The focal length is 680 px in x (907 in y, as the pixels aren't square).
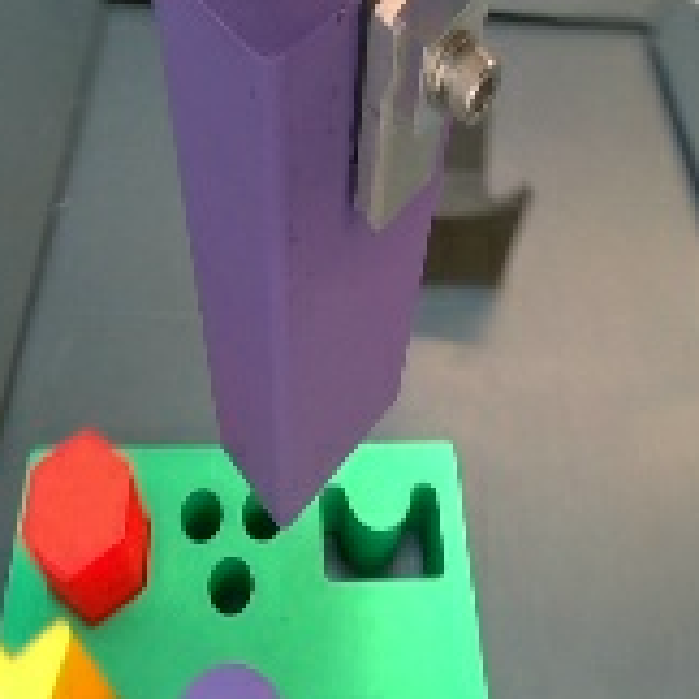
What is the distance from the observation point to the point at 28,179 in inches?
18.21

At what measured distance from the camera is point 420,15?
120 millimetres

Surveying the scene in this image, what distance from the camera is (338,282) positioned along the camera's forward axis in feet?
0.572

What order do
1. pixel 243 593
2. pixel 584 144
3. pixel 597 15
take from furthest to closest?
pixel 597 15 > pixel 584 144 > pixel 243 593

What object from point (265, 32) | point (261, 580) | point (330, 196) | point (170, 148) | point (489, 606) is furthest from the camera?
point (170, 148)

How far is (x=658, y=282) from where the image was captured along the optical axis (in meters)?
0.505

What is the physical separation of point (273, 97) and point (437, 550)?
28.2 cm

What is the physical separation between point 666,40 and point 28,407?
22.64 inches

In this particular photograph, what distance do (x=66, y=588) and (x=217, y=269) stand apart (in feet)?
0.576

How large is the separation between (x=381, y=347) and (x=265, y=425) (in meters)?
0.044

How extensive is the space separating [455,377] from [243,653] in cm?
20.1

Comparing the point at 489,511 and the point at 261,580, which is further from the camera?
the point at 489,511

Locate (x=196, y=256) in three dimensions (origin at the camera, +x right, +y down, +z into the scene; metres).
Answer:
(-0.042, -0.019, 0.182)

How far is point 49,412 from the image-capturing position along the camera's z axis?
0.419 meters

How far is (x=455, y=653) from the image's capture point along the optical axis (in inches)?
13.23

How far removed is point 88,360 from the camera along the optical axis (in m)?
0.436

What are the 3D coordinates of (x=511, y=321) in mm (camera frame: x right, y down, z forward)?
(112, -15, 480)

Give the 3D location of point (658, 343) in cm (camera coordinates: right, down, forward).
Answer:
(21.3, -0.4, 48.4)

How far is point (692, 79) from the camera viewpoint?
22.88 inches

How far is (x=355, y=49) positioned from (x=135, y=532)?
0.239 m

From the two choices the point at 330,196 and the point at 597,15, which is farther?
the point at 597,15

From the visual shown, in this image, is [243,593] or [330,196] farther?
[243,593]

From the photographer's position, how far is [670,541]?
426 millimetres
